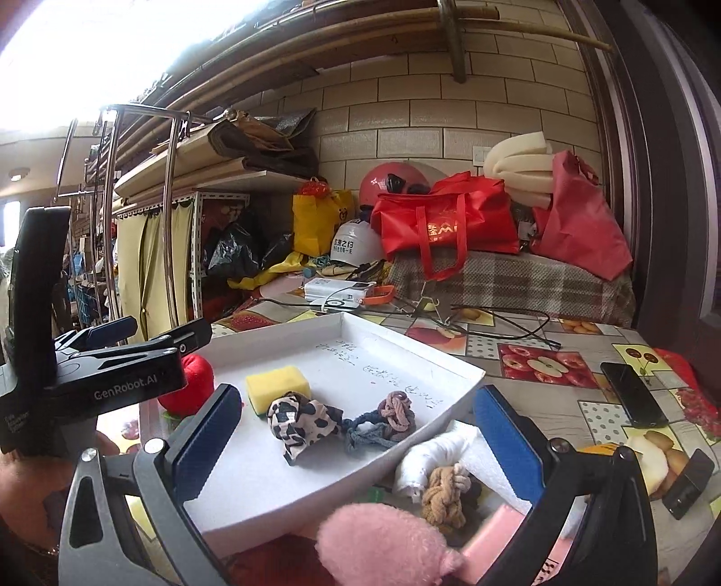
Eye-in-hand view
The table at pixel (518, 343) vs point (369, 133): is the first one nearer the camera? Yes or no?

Yes

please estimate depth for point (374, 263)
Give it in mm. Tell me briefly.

Point (374, 263) has a depth from the camera of 911 millimeters.

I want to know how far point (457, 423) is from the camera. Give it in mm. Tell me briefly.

The distance from the camera to point (457, 423) is 198 millimeters.

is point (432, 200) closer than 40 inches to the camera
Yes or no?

Yes

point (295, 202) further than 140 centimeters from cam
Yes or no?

No

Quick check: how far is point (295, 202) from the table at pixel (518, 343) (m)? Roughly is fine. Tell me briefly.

A string stretched from point (295, 202) to the table at pixel (518, 343) would measure 0.79 meters.

